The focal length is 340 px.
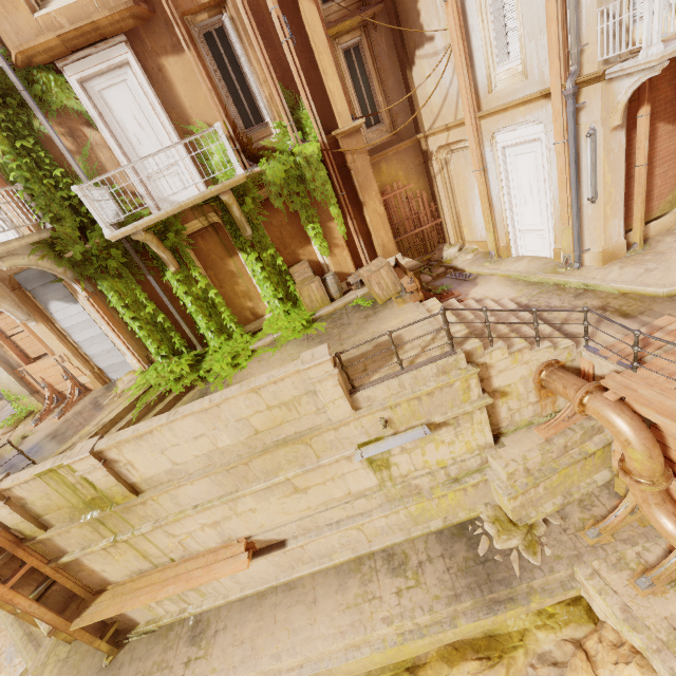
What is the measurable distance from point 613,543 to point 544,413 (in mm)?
2808

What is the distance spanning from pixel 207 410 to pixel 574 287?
9762 millimetres

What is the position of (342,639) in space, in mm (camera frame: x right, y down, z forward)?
(105, 6650, 7453)

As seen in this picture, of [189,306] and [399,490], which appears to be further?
[189,306]

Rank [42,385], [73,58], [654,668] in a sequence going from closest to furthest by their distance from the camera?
1. [654,668]
2. [73,58]
3. [42,385]

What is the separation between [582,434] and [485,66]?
32.4 ft

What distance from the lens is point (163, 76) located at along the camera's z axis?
8.52m

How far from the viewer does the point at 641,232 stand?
8.91 m

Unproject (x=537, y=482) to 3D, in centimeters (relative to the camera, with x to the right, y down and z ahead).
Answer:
(439, 318, 745)

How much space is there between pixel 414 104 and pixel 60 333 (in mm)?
13824

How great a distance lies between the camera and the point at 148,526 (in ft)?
25.5

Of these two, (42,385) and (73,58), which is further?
(42,385)

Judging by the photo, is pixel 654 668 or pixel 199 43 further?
pixel 199 43

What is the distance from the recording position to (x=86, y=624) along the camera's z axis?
813 cm

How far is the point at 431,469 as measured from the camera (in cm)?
807

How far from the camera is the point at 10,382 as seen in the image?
11.5 m

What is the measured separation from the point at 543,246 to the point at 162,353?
12430mm

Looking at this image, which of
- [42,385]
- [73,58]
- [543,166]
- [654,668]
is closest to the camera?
[654,668]

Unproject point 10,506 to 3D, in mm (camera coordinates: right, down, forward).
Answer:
(-6997, 3594, 7211)

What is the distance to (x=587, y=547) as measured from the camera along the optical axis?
282 inches

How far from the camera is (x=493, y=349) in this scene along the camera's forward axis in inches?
276

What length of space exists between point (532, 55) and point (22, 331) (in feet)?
54.8

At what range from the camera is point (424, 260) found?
545 inches
